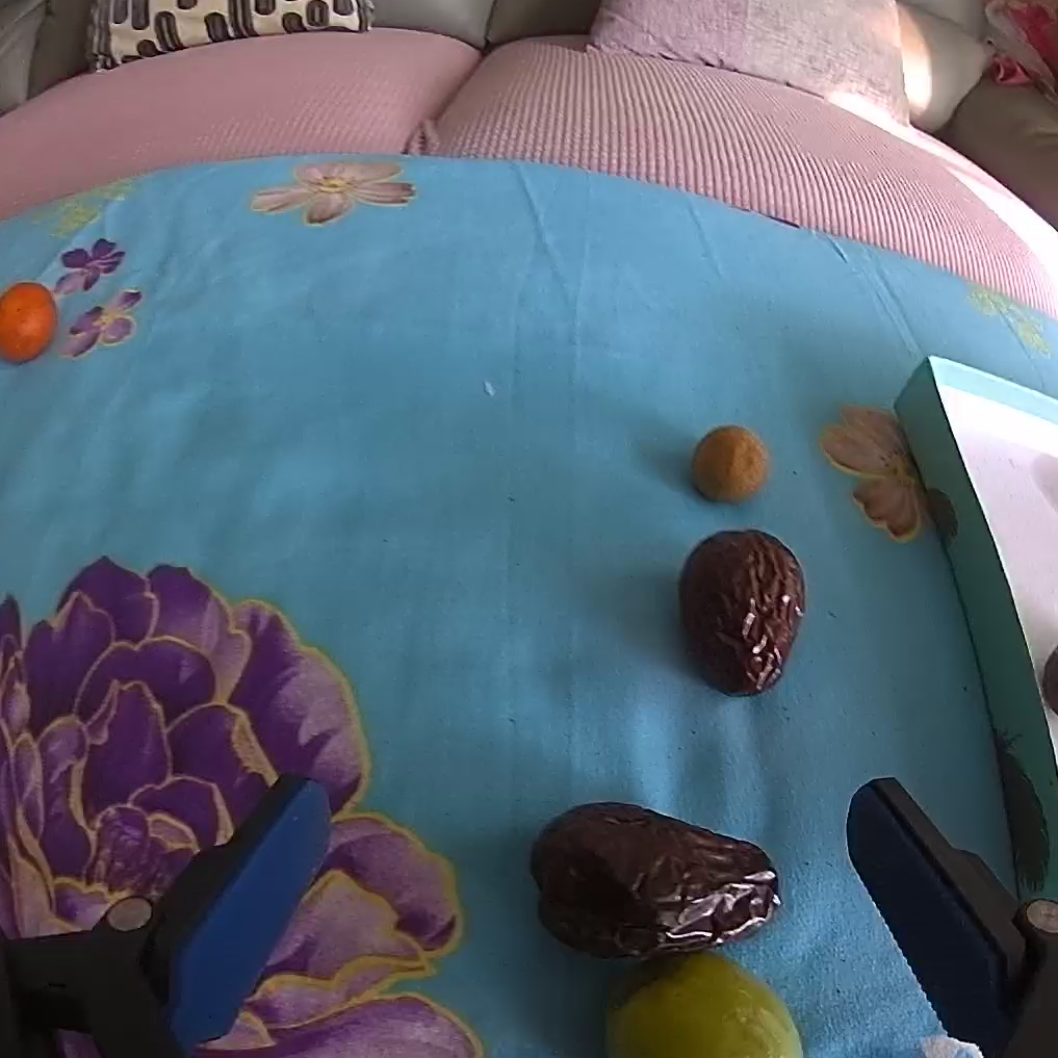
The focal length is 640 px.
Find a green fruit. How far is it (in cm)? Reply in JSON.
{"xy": [704, 1046], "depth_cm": 10.1}
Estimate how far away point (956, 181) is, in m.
0.467
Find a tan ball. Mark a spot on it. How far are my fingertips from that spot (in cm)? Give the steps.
Where the fingertips would meet: at (584, 760), depth ≈ 13.1 cm
Tan ball: at (729, 463), depth ≈ 19.6 cm
Ahead = object depth − fingertip depth = 19.6 − 13.1 = 6.5 cm
Right of the fingertips ≈ 4.6 cm
Down from the fingertips ≈ -7.6 cm
Straight-line distance = √(ahead² + right² + down²) = √(6.5² + 4.6² + (-7.6)²) = 11.0 cm
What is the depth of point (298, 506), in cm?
17.7
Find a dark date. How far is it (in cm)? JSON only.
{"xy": [652, 884], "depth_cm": 11.3}
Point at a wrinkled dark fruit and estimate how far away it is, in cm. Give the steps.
Pixel: (743, 611)
Edge pixels: (742, 530), (742, 696)
Size in the image = 696 − 530 = 166 px
Physical size ≈ 4.4 cm
Distance = focal length × physical size / size in the image = 640 × 4.4 / 166 = 17.0 cm
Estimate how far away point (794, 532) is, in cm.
20.8
